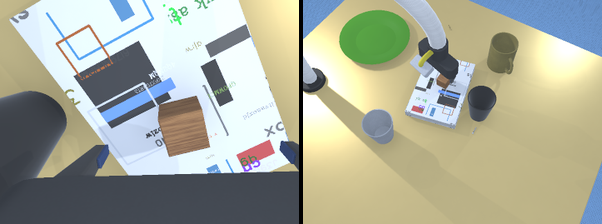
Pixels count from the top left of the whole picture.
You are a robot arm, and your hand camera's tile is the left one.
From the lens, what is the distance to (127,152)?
0.226 meters

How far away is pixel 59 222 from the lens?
5.5 cm

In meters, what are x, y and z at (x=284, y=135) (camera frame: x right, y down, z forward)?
(0.142, 0.025, 0.205)

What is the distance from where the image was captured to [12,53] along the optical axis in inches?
8.86

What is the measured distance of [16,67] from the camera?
23.0 cm

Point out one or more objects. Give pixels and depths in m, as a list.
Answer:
- cube (182, 126): 0.170 m
- book (157, 56): 0.185 m

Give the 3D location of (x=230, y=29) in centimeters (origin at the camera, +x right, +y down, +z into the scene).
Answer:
(6.9, -7.0, 17.1)

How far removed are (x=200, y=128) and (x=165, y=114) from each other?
3.0cm

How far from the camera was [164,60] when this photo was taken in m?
0.186

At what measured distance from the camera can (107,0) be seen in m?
0.172

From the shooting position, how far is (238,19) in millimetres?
167

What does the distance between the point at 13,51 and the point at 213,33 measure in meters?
0.185

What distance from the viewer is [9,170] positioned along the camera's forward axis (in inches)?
5.86
